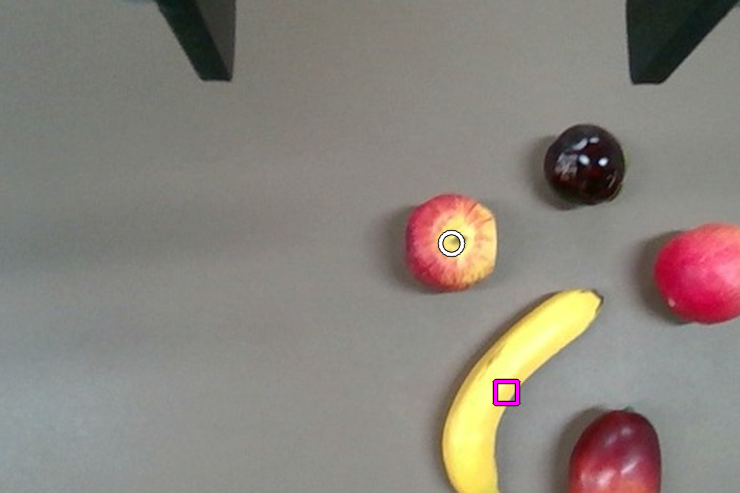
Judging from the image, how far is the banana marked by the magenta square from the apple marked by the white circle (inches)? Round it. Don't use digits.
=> five inches
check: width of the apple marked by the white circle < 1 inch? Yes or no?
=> no
